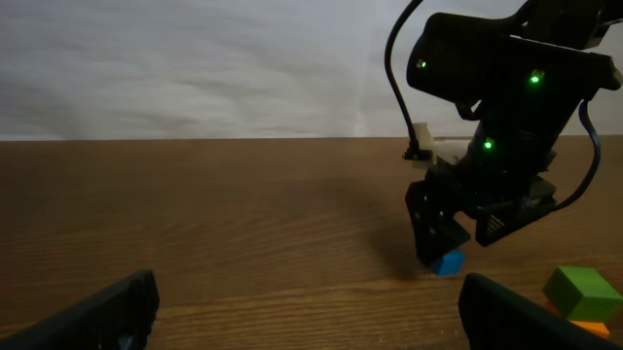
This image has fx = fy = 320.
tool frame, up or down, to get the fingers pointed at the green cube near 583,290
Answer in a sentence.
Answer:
For pointing at the green cube near 583,290, the required vertical shift in the end effector's frame is down.
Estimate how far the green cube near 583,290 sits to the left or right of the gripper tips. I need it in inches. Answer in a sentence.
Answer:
Seen from the wrist camera, the green cube near 583,290 is offset from the fingertips by 7.7 inches to the right.
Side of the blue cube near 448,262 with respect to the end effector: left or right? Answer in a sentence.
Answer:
To line up with the blue cube near 448,262, the gripper must shift right.
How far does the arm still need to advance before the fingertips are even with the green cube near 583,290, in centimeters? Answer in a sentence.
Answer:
For the fingertips to be even with the green cube near 583,290, the arm must advance 9.7 centimeters.
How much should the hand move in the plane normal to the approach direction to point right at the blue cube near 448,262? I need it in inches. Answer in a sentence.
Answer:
In the gripper frame, pointing the fingers straight at the blue cube near 448,262 calls for a shift of 5.9 inches to the right and 6.3 inches down.
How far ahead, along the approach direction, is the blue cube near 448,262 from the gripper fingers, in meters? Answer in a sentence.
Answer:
The gripper's remaining advance to be level with the blue cube near 448,262 is 0.196 meters.
